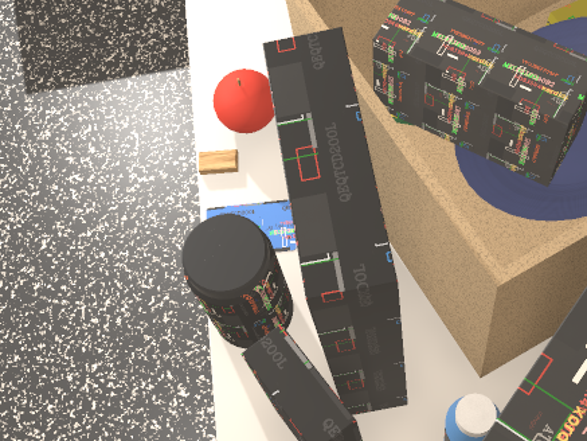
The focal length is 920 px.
Which is farther from the spot the photo was taken from, the bottle at (468, 426) or the point at (579, 137)?
a. the bottle at (468, 426)
b. the point at (579, 137)
b. the point at (579, 137)

depth from camera for the jar at (237, 278)
a. 41 cm
b. 72 cm
c. 126 cm
b. 72 cm

Compare the depth of the point at (568, 256) and the point at (126, 303); which is closer to the camera?
a. the point at (126, 303)
b. the point at (568, 256)
b. the point at (568, 256)

